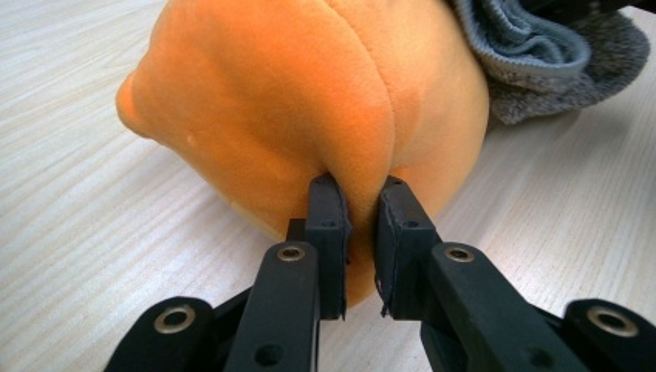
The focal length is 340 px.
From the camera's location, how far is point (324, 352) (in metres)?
0.125

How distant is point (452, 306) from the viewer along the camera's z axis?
6.1 cm

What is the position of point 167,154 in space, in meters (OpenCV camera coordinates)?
(-0.085, -0.017, 0.177)

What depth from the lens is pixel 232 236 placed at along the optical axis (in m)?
0.151

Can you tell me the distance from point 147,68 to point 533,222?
17.2 cm

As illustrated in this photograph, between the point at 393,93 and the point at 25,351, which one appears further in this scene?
the point at 25,351

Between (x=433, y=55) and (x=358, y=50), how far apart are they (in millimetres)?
45

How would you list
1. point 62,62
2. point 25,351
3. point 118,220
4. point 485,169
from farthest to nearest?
point 62,62
point 485,169
point 118,220
point 25,351

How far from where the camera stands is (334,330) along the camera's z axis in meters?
0.130

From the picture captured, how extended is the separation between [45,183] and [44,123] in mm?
46

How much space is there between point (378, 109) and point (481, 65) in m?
0.086

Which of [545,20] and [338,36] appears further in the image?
[545,20]

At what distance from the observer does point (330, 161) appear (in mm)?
89

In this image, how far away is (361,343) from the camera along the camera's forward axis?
0.418ft

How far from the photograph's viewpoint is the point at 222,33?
0.262ft

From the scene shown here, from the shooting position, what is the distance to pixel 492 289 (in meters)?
0.060

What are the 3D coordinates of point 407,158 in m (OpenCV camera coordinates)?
(0.023, -0.008, 0.099)
